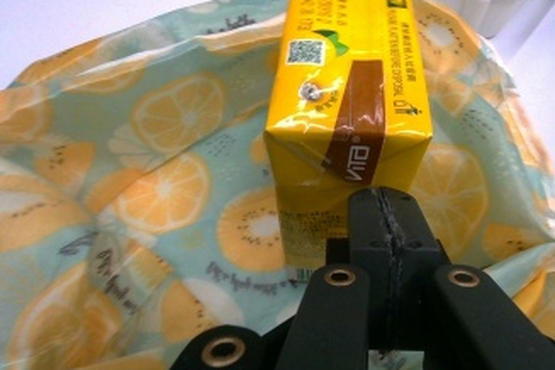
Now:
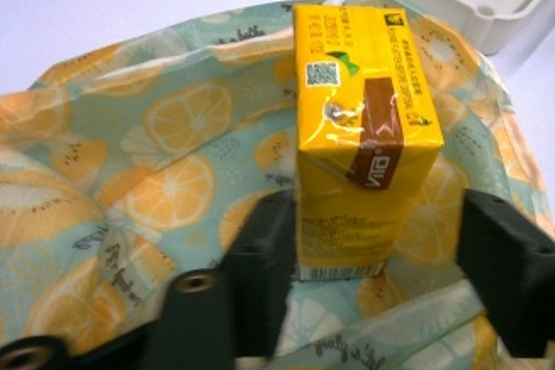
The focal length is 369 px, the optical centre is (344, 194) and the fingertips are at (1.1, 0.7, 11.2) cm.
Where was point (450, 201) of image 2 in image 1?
[462, 189]
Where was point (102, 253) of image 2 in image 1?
[93, 259]
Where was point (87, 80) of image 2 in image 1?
[67, 77]
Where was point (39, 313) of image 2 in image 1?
[25, 326]
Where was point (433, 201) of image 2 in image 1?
[444, 190]
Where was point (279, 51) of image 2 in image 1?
[271, 39]
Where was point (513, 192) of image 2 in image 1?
[523, 178]
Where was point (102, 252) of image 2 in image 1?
[92, 257]
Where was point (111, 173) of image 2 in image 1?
[99, 176]
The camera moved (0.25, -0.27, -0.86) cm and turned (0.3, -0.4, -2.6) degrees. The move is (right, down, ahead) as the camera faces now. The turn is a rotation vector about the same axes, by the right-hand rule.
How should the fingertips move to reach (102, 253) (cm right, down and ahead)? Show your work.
Same point in image 1: (93, 259)
Lens distortion: small
Corrected for the turn = (93, 259) rotated by (-0.3, 0.4, 2.6) degrees = (94, 249)
Disparity in x = 94 - 102 = -8 px, too small to triangulate
Depth by eye ≈ 13.6 cm
Right of the camera = (x - centre x) * depth / focal length = (102 - 344) * 13.6 / 369 = -8.9 cm
Down from the camera = (y - centre y) * depth / focal length = (253 - 194) * 13.6 / 369 = 2.2 cm
From the fingertips = (right, down, depth) - fingertips = (-8.9, 2.2, 13.6) - (1.1, 0.7, 11.2) = (-10.0, 1.5, 2.4) cm
Would closing now pinch that exact spot? no
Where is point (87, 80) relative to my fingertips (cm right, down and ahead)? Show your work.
Same point in image 1: (67, 77)
Lens distortion: small
Corrected for the turn = (67, 77) rotated by (-0.3, 0.4, 2.6) degrees = (77, 67)
Disparity in y = 67 - 80 = -13 px
Pixels from centre = 67 - 194 = -127 px
Depth = (focal length * move down - pixels from centre * move ahead) / disparity = (369 * (-0.27) - (-127) * (-0.86)) / (-13) = (-99.63 - 109.22) / (-13) = -208.85 / (-13) = 16.1 cm
Right of the camera ≈ -11.4 cm
Down from the camera ≈ -5.0 cm
From the fingertips = (right, down, depth) - fingertips = (-11.4, -5.0, 16.1) - (1.1, 0.7, 11.2) = (-12.5, -5.7, 4.9) cm
Would closing now pinch that exact spot? no
